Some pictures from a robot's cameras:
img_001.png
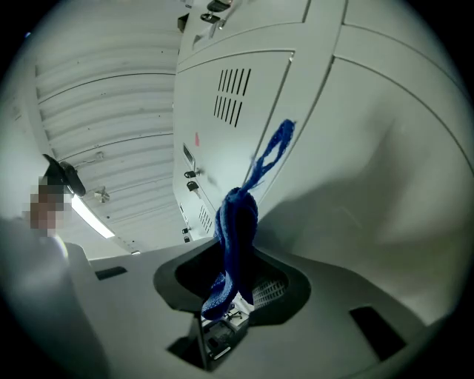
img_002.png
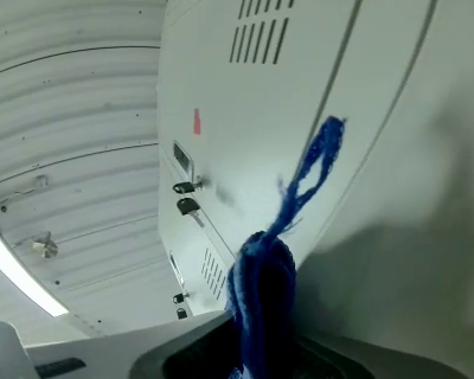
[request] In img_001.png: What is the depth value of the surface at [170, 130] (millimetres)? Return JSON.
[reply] {"answer_mm": 1211}
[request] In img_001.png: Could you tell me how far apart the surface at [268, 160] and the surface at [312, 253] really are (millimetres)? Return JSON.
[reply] {"answer_mm": 95}
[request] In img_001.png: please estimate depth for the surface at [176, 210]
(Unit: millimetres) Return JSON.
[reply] {"answer_mm": 2245}
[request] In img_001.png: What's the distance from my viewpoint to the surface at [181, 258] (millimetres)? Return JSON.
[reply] {"answer_mm": 60}
